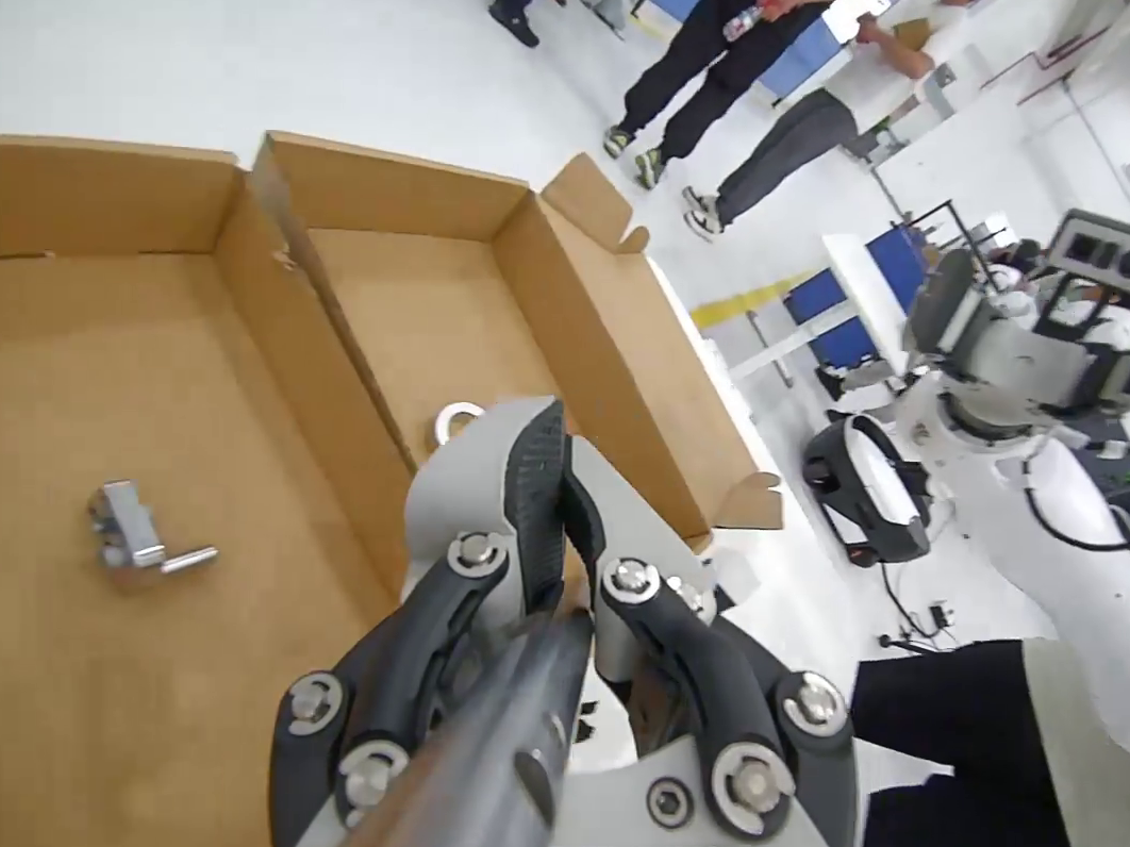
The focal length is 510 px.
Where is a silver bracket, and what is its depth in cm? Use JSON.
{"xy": [128, 538], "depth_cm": 18.5}
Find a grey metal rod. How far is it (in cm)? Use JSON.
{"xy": [495, 778], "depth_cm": 5.9}
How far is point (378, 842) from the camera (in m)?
0.053
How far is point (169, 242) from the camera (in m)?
0.253
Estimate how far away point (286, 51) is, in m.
1.270
